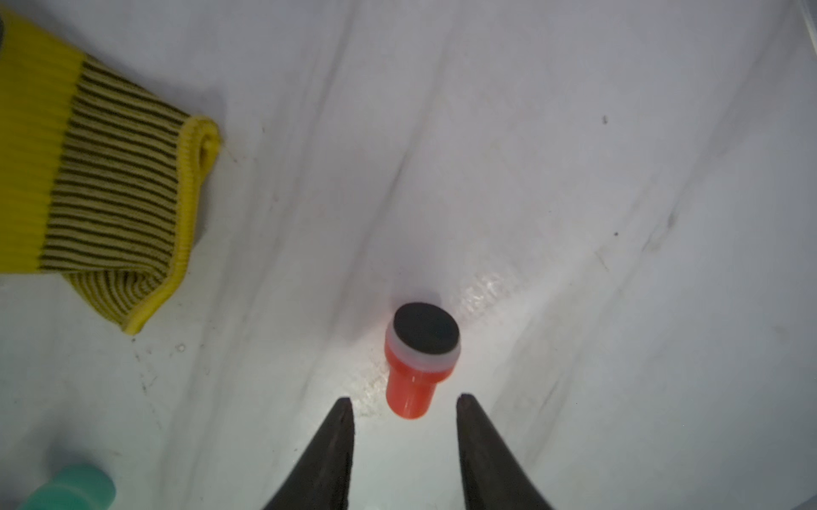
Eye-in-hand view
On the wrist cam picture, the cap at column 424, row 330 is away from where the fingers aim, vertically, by 0.02 meters up.
